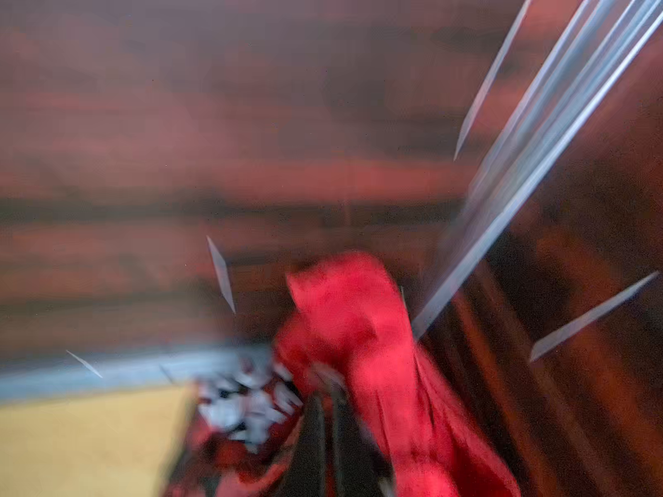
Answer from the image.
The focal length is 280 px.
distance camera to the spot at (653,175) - 19.2 centimetres
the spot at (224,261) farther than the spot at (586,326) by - 6.5 centimetres
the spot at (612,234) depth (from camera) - 21.4 centimetres
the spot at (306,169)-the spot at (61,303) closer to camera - the spot at (306,169)
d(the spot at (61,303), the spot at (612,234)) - 51.0 centimetres
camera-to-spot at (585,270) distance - 23.2 centimetres
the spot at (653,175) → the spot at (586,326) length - 11.4 centimetres
